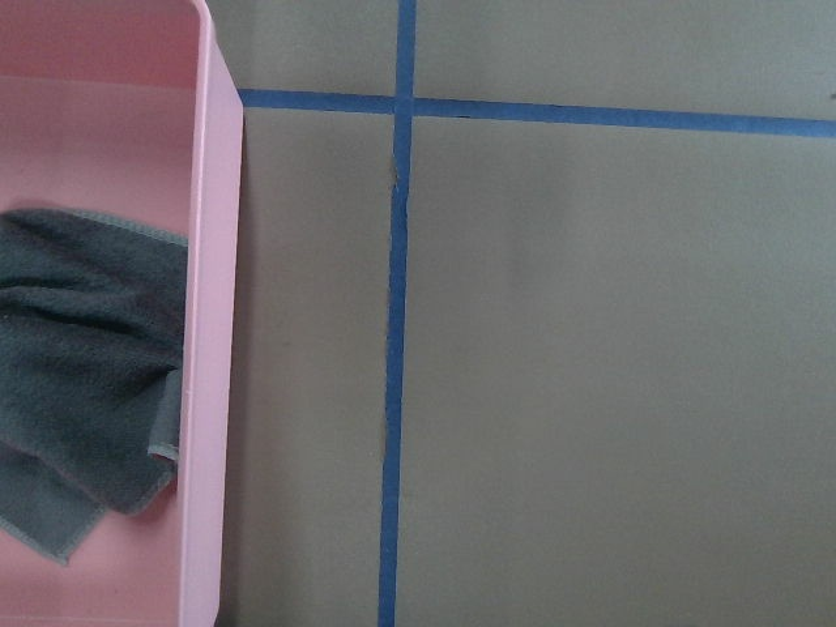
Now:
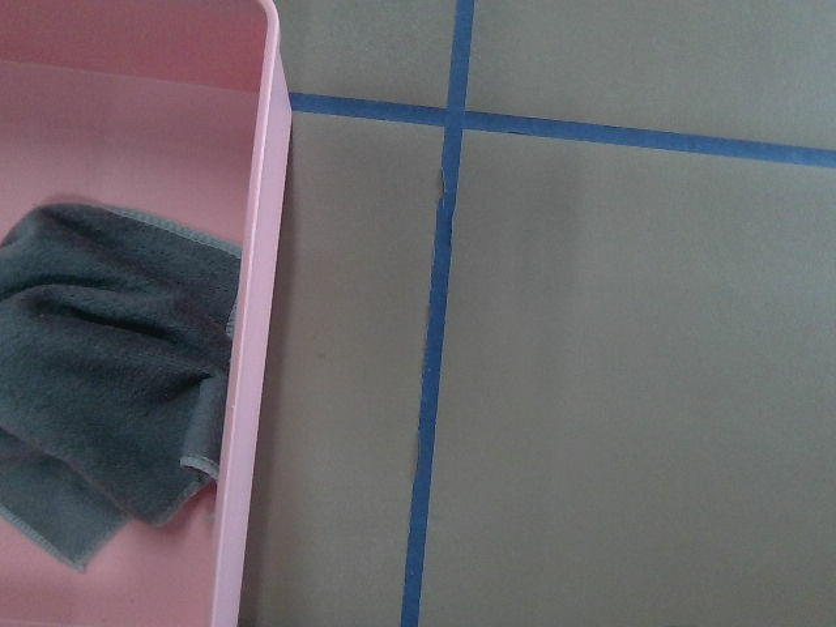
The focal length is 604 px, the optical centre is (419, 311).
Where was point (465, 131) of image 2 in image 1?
[415, 118]
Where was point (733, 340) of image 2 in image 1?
[687, 308]
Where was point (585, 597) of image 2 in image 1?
[556, 565]
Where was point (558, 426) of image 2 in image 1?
[521, 401]
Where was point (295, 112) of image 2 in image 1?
[247, 108]
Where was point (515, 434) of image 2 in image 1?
[479, 410]
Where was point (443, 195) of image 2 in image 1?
[396, 181]
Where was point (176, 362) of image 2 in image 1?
[141, 356]
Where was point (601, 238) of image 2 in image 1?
[553, 215]
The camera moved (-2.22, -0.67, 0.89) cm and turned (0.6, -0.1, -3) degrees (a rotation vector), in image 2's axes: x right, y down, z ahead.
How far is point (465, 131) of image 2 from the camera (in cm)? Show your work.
Same point in image 1: (415, 118)
Lens distortion: small
Without the rotation = (415, 118) rotated by (-0.6, 0.1, 3) degrees = (426, 125)
Parallax in x = 426 − 465 = -39 px
Pixels from centre = 426 − 419 = 7 px
Depth = (focal length × move right − pixels from centre × move ahead) / parallax = (604 × (-2.22) − 7 × 0.89) / (-39) = (-1340.88 − 6.23) / (-39) = -1347.11 / (-39) = 34.5 cm
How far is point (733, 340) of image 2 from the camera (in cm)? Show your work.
Same point in image 1: (687, 308)
Lens distortion: small
Without the rotation = (687, 308) rotated by (-0.6, 0.1, 3) degrees = (688, 328)
Parallax in x = 688 − 733 = -45 px
Pixels from centre = 688 − 419 = 269 px
Depth = (focal length × move right − pixels from centre × move ahead) / parallax = (604 × (-2.22) − 269 × 0.89) / (-45) = (-1340.88 − 239.41) / (-45) = -1580.29 / (-45) = 35.1 cm
